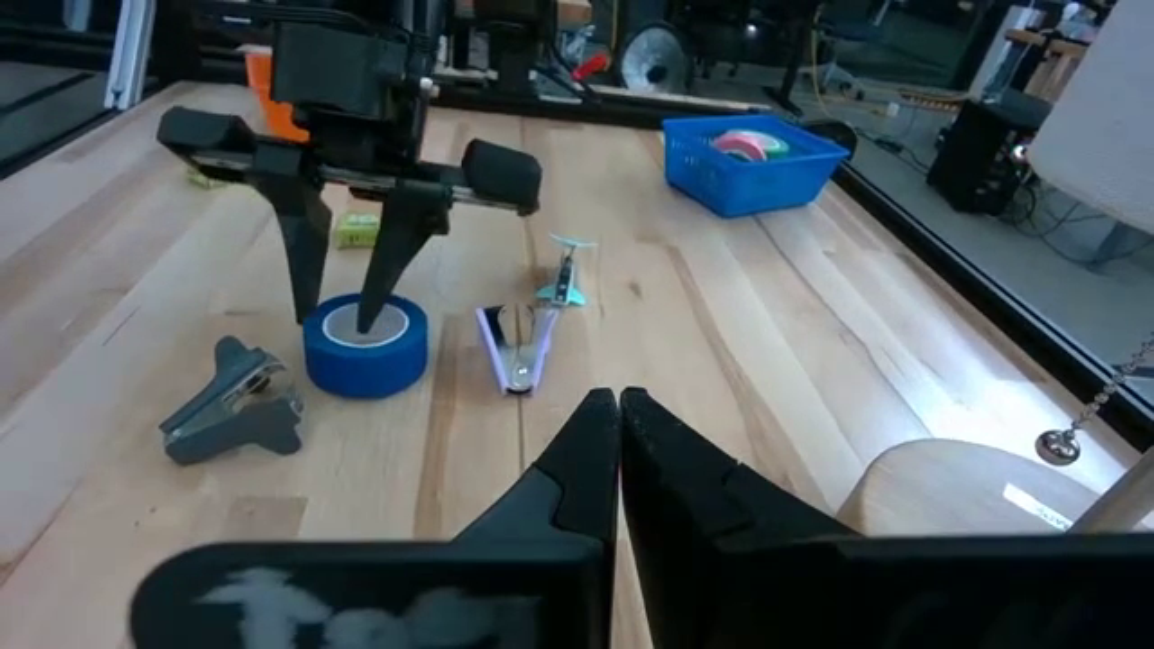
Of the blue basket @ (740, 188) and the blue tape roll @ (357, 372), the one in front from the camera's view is the blue tape roll.
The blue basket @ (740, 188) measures 15.9 centimetres across.
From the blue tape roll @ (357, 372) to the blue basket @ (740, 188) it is 36.8 centimetres.
